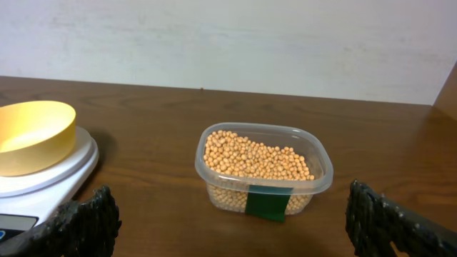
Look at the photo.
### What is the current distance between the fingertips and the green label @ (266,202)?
181 millimetres.

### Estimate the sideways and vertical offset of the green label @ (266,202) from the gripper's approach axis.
45 millimetres right and 115 millimetres down.

